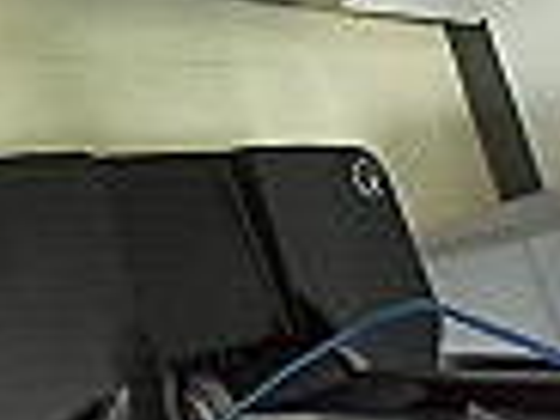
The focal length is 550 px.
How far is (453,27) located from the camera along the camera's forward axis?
1.495 metres

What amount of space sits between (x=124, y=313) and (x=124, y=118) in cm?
47.1

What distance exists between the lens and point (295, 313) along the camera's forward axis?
634 millimetres

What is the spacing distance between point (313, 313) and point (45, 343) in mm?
294

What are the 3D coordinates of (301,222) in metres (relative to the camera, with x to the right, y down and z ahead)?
(0.024, 0.014, 0.682)

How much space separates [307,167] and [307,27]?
1.983 feet

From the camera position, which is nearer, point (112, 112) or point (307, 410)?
point (307, 410)

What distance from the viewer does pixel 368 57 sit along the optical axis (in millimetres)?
1314

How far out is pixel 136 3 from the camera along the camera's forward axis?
0.962m

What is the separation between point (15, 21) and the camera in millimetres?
818

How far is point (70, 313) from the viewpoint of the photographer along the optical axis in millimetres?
489

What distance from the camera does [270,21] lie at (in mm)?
1154

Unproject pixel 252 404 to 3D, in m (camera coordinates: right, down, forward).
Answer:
(-0.023, 0.156, 0.453)

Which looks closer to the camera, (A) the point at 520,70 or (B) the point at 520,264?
(B) the point at 520,264

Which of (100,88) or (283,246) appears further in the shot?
(100,88)

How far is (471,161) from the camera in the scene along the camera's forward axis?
1449 mm

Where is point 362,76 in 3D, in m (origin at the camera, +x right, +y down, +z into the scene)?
(0.184, -0.307, 1.285)

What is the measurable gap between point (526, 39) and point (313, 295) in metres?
1.030

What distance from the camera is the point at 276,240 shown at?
650mm

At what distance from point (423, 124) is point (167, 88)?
67.6 cm

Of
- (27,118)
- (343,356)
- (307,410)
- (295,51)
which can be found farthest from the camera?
(295,51)

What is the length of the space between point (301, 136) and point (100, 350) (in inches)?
28.39

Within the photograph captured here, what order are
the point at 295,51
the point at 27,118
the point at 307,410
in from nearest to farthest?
the point at 307,410 < the point at 27,118 < the point at 295,51
